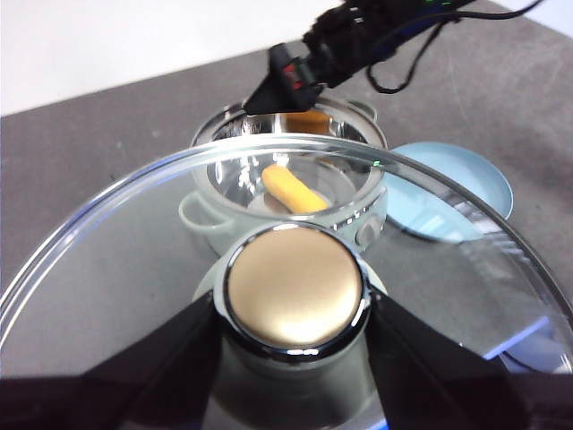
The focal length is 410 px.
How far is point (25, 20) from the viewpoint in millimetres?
689

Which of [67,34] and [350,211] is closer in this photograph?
[350,211]

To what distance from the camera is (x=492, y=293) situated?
0.500 m

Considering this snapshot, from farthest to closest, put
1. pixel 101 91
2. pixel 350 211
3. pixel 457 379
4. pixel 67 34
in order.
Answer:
pixel 101 91 → pixel 67 34 → pixel 350 211 → pixel 457 379

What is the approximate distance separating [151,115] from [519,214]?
2.128 ft

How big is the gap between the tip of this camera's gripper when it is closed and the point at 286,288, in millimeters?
34

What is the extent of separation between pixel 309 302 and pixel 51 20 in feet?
2.718

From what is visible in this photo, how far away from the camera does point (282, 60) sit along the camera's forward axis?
0.422 metres

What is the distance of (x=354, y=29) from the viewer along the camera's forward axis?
0.392 meters

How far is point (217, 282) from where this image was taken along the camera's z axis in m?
0.106

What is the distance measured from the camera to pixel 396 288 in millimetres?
508

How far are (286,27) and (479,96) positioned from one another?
45.5 cm

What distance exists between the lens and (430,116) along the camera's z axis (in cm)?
75.0

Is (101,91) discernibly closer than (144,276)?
No

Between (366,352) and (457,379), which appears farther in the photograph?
(366,352)

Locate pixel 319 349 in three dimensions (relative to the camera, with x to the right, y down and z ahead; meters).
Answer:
(0.006, 0.030, 0.091)

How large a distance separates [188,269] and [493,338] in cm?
36.7

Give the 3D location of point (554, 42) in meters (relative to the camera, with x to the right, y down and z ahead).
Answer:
(0.594, -0.393, 0.924)

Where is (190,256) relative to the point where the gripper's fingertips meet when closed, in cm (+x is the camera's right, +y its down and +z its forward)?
(-12.9, 2.5, 37.7)

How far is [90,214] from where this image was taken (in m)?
0.174

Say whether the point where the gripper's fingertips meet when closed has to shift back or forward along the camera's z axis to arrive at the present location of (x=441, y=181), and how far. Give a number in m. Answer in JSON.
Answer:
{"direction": "forward", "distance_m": 0.055}

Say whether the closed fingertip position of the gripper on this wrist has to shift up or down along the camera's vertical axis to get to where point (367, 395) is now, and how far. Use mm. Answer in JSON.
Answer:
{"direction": "down", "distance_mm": 24}

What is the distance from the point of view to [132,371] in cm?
8.0

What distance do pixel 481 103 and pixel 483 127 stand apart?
7.6cm

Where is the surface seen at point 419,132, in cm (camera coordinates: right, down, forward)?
(22.2, -14.7, 71.8)

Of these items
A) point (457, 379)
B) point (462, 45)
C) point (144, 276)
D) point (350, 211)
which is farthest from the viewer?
point (462, 45)

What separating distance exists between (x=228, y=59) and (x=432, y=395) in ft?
3.046
